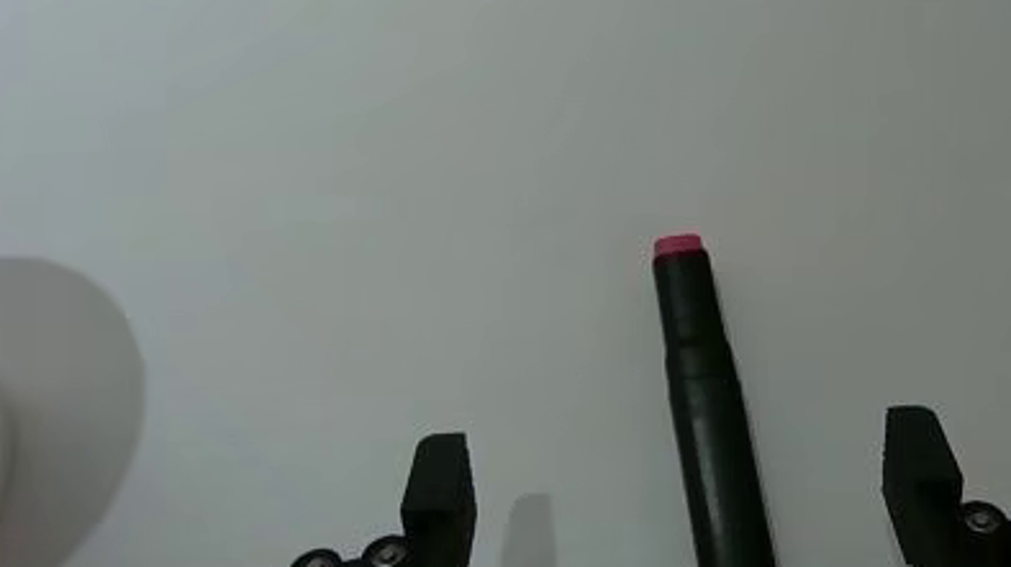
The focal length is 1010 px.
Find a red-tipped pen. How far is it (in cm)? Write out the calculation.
Pixel: (691, 337)
Endpoints: (681, 455), (752, 441)
Size in pixels = √((752 - 681)² + (455 - 441)²) = 72 px
Actual size ≈ 1.6 cm
Depth = focal length · actual size / size in pixels = 1010 · 1.6 / 72 = 22.4 cm
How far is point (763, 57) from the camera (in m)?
0.31
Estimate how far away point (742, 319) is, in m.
0.27
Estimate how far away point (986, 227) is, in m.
0.28
